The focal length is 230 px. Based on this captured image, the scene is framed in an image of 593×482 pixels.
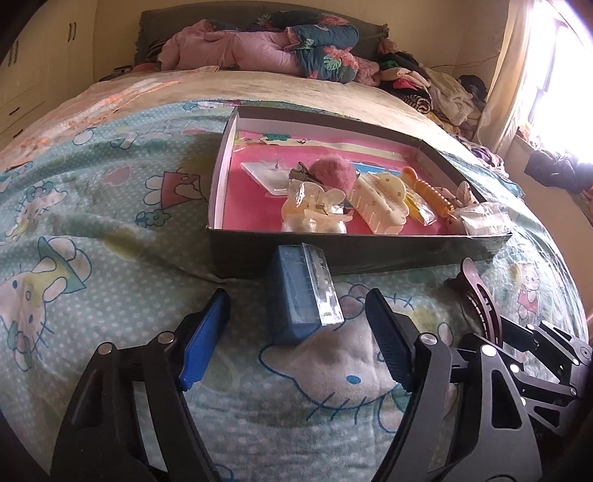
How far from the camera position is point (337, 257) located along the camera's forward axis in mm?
125

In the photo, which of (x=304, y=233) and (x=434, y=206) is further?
(x=434, y=206)

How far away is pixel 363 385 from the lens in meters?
0.092

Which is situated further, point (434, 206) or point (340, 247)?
point (434, 206)

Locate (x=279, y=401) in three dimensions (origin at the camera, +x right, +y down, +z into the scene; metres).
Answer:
(-0.007, 0.074, 0.082)

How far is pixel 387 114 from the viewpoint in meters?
0.605

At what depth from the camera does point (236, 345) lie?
99 mm

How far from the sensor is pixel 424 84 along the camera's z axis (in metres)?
1.176

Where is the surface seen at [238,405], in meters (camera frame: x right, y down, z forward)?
(-0.025, 0.074, 0.078)

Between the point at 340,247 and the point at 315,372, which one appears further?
the point at 340,247

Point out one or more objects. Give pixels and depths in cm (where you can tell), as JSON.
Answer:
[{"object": "curtained window", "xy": [548, 74]}, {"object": "orange clip", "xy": [426, 191], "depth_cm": 21.5}, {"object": "fuzzy pink clip", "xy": [328, 176], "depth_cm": 16.4}, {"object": "small blue case", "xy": [300, 296], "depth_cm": 9.2}, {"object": "shallow dark box", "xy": [370, 254], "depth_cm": 12.8}, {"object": "pale blue cartoon-cat blanket", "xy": [111, 207], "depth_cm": 14.4}]

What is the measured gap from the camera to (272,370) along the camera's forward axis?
93 mm

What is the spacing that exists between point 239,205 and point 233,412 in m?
0.141

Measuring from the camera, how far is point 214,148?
226 millimetres

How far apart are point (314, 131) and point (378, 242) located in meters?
0.224

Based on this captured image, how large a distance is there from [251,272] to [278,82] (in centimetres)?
75.0

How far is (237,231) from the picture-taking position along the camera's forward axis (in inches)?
4.03

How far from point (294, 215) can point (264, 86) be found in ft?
1.880
